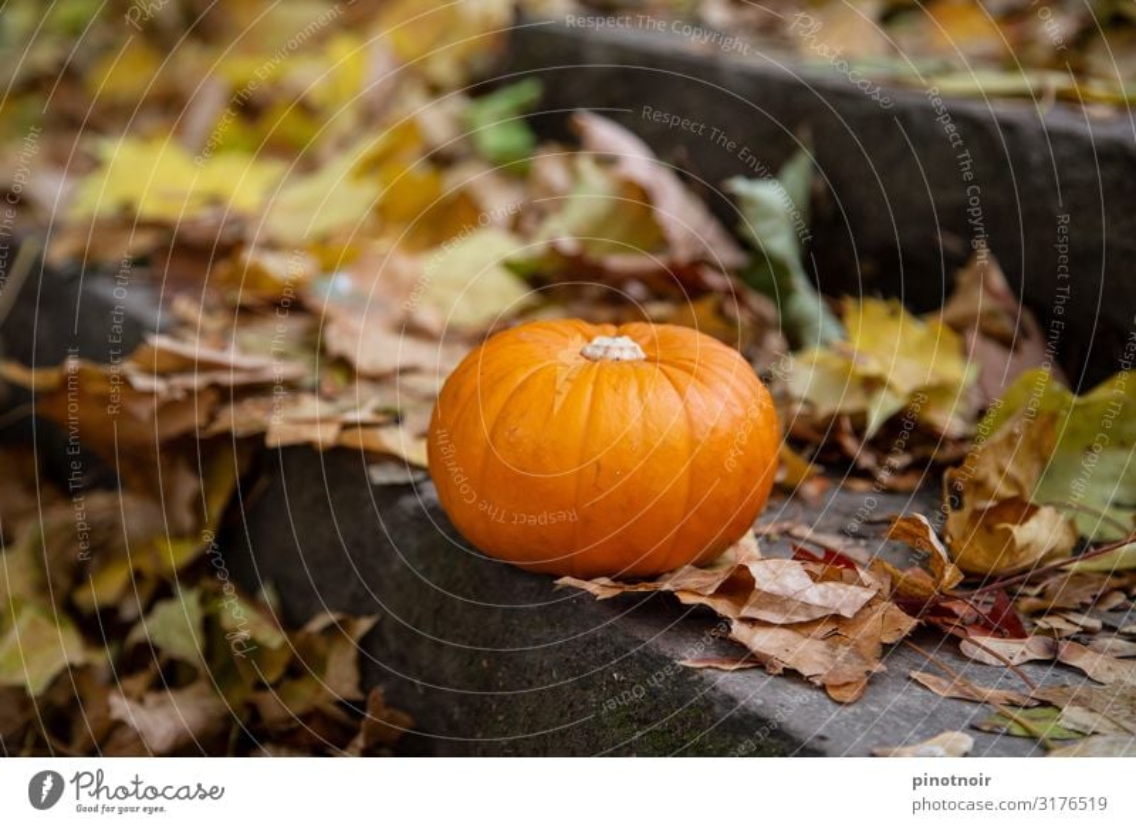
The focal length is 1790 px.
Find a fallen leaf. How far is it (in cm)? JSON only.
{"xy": [172, 182], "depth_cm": 154.3}
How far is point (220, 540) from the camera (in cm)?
119.1
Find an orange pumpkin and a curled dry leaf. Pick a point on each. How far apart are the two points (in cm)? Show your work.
Orange pumpkin: pixel (604, 448), depth ≈ 85.3 cm
Curled dry leaf: pixel (787, 614), depth ≈ 84.2 cm
Offset across the image ≈ 11.6 cm
Depth offset = 85.3 - 84.2 = 1.1 cm
Total distance = sqrt(offset across the image^2 + depth offset^2) = sqrt(11.6^2 + 1.1^2) = 11.7 cm
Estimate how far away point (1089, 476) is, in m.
0.97
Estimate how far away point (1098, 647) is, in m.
0.86
